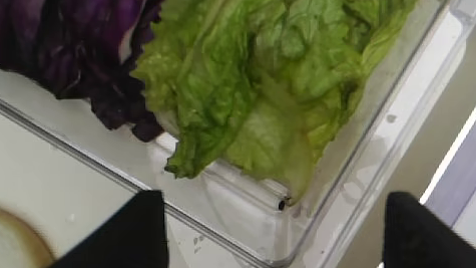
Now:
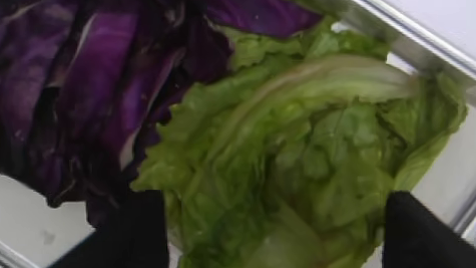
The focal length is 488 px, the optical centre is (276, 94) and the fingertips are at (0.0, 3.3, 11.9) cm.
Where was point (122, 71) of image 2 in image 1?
out of view
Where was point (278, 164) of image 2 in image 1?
[258, 44]
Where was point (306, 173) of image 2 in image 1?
[284, 52]
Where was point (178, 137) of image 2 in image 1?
[170, 16]
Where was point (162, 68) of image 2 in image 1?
out of view
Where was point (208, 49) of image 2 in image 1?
out of view
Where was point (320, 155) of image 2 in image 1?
[295, 34]
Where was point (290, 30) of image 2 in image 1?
out of view
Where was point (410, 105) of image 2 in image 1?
out of view
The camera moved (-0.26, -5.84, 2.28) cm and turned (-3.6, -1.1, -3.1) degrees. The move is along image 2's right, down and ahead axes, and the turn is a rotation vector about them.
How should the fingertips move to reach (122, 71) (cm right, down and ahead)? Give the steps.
Same point in image 1: out of view, so can't triangulate
Depth by eye ≈ 18.7 cm
Right of the camera = (x - centre x) · depth / focal length = (122 - 276) · 18.7 / 488 = -5.9 cm
Down from the camera = (y - centre y) · depth / focal length = (71 - 94) · 18.7 / 488 = -0.9 cm
Offset = (right, down, depth) - fingertips = (-5.9, -0.9, 18.7) - (0.0, 3.3, 11.9) = (-5.9, -4.2, 6.8) cm
Between the fingers? no
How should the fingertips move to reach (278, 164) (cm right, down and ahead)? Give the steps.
Same point in image 1: (258, 44)
Lens distortion: small
Without the rotation = (258, 44) rotated by (3.6, 1.1, 3.1) degrees = (271, 12)
Shift in y = 12 - 164 = -152 px
Pixels from centre = 12 - 94 = -82 px
Depth = (focal length · move down - pixels from centre · move ahead) / shift = (488 · (-5.84) - (-82) · 2.28) / (-152) = (-2849.92 - (-186.96)) / (-152) = -2662.96 / (-152) = 17.5 cm
Right of the camera = (x - centre x) · depth / focal length = (278 - 276) · 17.5 / 488 = 0.1 cm
Down from the camera = (y - centre y) · depth / focal length = (164 - 94) · 17.5 / 488 = 2.5 cm
Offset = (right, down, depth) - fingertips = (0.1, 2.5, 17.5) - (0.0, 3.3, 11.9) = (0.1, -0.8, 5.6) cm
Between the fingers? no
